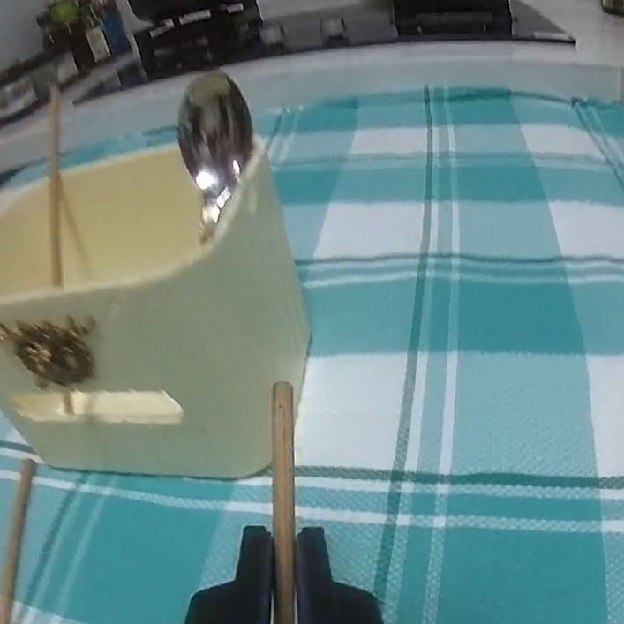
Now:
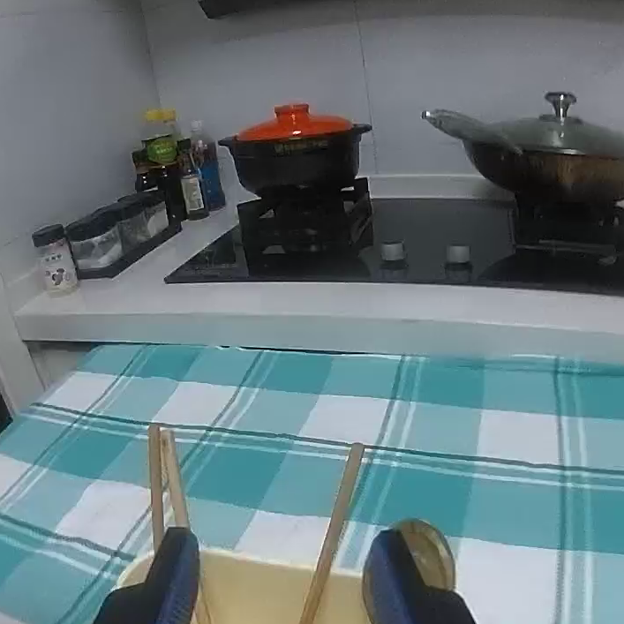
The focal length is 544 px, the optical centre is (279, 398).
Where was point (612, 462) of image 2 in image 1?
[482, 149]
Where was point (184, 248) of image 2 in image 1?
[92, 82]
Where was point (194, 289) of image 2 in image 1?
[98, 101]
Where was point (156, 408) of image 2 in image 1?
hidden
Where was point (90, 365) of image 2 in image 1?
[12, 184]
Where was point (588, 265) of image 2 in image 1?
[461, 27]
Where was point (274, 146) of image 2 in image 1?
out of view
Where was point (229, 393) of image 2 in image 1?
hidden
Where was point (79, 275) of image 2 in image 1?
out of view
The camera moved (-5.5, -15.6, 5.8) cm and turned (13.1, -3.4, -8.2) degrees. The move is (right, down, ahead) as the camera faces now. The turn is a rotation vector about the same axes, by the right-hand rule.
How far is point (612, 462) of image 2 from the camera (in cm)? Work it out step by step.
Match in image 1: (482, 149)
Lens distortion: too large to triangulate
Estimated depth: about 41.7 cm
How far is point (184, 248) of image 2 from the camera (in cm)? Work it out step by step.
Match in image 1: (92, 82)
Lens distortion: too large to triangulate
Estimated depth: about 93.7 cm
